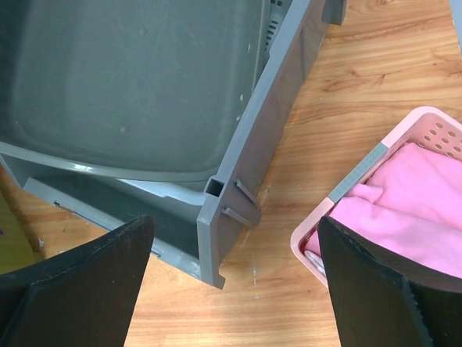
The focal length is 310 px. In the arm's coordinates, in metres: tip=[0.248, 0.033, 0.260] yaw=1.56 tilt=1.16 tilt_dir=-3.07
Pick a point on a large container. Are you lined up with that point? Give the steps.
Large container: pixel (200, 216)
Where the gripper would land if lowered straight down: (280, 253)
Offset right in the picture ≈ -0.047 m
Offset up in the picture ≈ 0.019 m
Picture right, in the arm's axes = (cos(yaw), sin(yaw)) = (cos(1.56), sin(1.56)) = (0.011, 1.000)
Picture up, in the arm's axes = (-sin(yaw), cos(yaw)) = (-1.000, 0.011)
Move = offset right × picture right + offset up × picture up = -0.047 × (0.011, 1.000) + 0.019 × (-1.000, 0.011) = (-0.020, -0.047) m
New position = tip + move = (0.248, 0.033) + (-0.020, -0.047) = (0.228, -0.014) m
Distance to move = √((-0.020)² + (-0.047)²) = 0.051 m
Lined up (within 0.02 m)? 0.051 ≥ 0.02, so no
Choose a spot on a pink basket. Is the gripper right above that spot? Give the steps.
Pink basket: pixel (427, 127)
Where the gripper would land if lowered straight down: (280, 253)
Offset right in the picture ≈ 0.172 m
Offset up in the picture ≈ 0.129 m
Picture right, in the arm's axes = (cos(yaw), sin(yaw)) = (cos(1.56), sin(1.56)) = (0.011, 1.000)
Picture up, in the arm's axes = (-sin(yaw), cos(yaw)) = (-1.000, 0.011)
Move = offset right × picture right + offset up × picture up = 0.172 × (0.011, 1.000) + 0.129 × (-1.000, 0.011) = (-0.127, 0.173) m
New position = tip + move = (0.248, 0.033) + (-0.127, 0.173) = (0.121, 0.206) m
Distance to move = √((-0.127)² + 0.173²) = 0.215 m
Lined up (within 0.02 m)? 0.215 ≥ 0.02, so no
